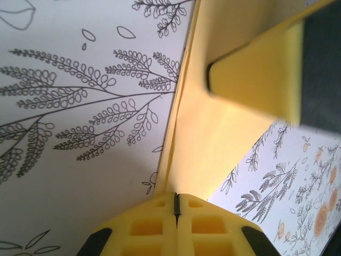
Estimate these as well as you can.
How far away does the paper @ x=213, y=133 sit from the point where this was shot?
10.7 cm.
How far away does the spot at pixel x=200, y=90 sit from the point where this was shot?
9.8 cm.
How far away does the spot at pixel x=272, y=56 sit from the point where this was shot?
7.1 cm.
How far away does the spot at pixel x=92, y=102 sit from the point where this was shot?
6.9 cm.
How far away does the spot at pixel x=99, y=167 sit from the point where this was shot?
7.3 cm.
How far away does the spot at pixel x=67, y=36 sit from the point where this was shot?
6.2 cm.
